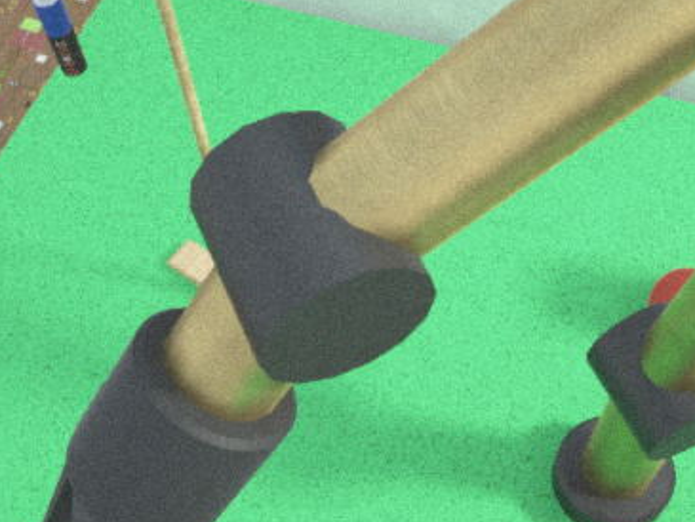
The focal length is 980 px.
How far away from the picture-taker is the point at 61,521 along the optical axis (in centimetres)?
49.7

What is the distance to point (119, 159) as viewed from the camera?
95.1 cm

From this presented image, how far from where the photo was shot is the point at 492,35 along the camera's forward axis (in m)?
0.307

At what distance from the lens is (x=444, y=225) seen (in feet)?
1.063

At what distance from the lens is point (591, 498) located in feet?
2.359

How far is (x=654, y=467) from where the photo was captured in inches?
26.15

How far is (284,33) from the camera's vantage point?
1027 millimetres

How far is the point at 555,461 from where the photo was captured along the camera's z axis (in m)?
0.748

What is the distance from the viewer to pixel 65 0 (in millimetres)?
2206
